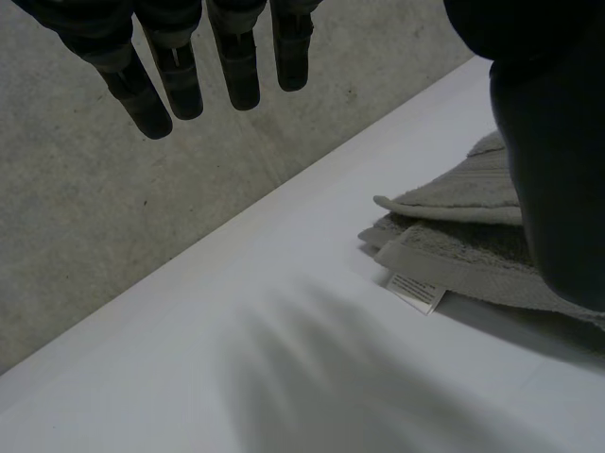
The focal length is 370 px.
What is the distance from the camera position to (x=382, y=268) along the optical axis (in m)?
0.28

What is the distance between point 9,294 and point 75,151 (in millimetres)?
227

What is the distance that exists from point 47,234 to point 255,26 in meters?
0.46

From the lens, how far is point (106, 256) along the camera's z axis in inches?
22.65

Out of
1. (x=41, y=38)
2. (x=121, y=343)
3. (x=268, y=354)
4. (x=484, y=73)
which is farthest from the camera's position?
(x=484, y=73)

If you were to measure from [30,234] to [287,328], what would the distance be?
0.46 m

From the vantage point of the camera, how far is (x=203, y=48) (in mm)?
587

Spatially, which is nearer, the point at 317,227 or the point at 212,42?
the point at 317,227

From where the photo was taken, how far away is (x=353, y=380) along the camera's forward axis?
0.20 metres

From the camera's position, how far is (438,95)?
683 mm

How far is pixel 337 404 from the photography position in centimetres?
19.4

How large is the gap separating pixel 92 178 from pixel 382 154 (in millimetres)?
431

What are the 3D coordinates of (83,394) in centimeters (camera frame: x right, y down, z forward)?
(-20.4, 15.4, 34.1)

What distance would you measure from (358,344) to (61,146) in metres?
0.52

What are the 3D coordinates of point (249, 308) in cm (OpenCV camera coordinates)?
(-4.8, 6.9, 32.6)

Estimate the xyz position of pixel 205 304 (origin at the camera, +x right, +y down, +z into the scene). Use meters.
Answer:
(-0.100, 0.077, 0.380)

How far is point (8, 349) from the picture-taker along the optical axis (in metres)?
0.54

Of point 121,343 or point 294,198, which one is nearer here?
point 121,343

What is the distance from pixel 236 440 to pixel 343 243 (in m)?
0.19

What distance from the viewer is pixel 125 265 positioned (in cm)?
58.9

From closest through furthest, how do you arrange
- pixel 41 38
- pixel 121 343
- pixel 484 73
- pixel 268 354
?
1. pixel 268 354
2. pixel 121 343
3. pixel 41 38
4. pixel 484 73

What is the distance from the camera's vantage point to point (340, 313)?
25.7cm

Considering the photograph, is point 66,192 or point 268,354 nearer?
point 268,354
